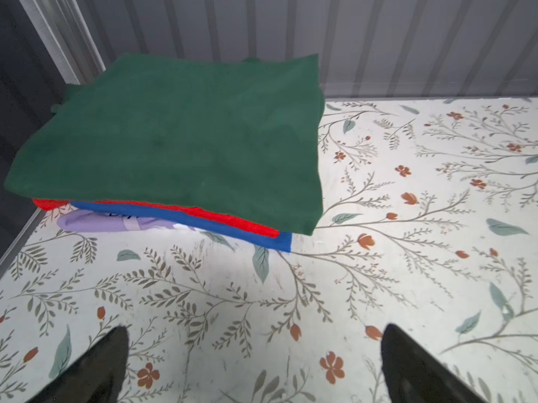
Find the left/right offset of the folded dark green t-shirt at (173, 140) relative to the tips of the gripper.
1. 2.9 inches left 2. 2.9 inches right
1.
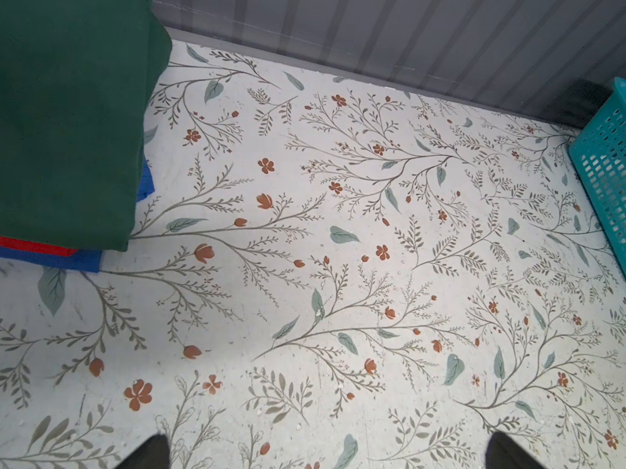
Find the left/right offset of the folded dark green t-shirt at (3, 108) relative to the tips of the gripper.
1. 7.5 inches left 2. 7.5 inches right
1.
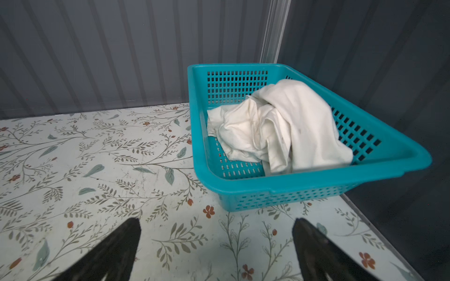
Find the left/right offset of the crumpled white t-shirt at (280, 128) relative to the tips of the gripper.
1. 3.8 inches left 2. 3.8 inches right
2.
